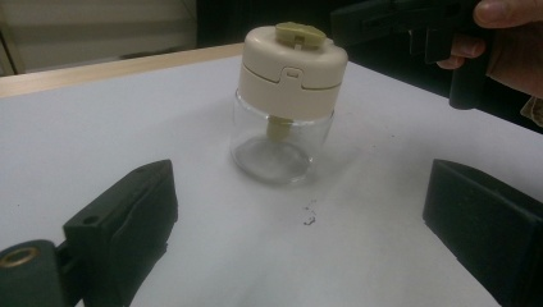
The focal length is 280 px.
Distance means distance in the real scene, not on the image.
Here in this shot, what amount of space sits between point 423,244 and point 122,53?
1.71 metres

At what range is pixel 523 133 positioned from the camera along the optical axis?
1.419ft

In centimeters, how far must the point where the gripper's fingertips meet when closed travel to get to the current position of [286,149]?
11.0

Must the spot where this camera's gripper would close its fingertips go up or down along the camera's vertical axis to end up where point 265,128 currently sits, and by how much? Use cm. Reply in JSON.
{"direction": "up", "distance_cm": 2.7}

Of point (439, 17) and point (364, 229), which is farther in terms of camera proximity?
point (364, 229)

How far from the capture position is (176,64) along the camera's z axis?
0.48 meters

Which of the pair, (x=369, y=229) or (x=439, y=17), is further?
(x=369, y=229)

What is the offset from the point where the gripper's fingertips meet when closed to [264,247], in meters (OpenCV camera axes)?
(-0.015, 0.059, 0.082)

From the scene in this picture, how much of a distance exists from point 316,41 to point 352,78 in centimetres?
35.7

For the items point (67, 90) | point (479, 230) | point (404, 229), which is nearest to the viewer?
point (479, 230)

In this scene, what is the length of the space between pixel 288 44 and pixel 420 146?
0.25 meters

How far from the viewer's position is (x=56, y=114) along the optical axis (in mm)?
274

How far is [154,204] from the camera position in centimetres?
7.7

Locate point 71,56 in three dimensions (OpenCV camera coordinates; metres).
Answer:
(-0.958, -0.463, 1.316)

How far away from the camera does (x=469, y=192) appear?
0.250 feet

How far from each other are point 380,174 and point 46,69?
155.3 cm

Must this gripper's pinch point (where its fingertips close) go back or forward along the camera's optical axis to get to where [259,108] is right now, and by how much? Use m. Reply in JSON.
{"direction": "forward", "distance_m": 0.089}

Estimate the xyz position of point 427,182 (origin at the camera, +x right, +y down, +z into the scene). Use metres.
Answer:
(0.164, 0.030, 0.291)

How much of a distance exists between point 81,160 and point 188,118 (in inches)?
4.48

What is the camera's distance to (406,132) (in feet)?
1.23

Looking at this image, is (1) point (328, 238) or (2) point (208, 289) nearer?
(2) point (208, 289)

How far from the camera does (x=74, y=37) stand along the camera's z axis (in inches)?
50.56

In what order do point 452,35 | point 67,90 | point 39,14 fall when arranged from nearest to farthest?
point 452,35
point 67,90
point 39,14

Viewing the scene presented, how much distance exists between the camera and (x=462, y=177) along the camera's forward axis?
0.258ft

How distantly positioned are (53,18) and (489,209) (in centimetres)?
160.0

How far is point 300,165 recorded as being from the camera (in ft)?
0.79

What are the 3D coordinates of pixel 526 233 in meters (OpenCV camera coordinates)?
(0.057, 0.018, 0.062)
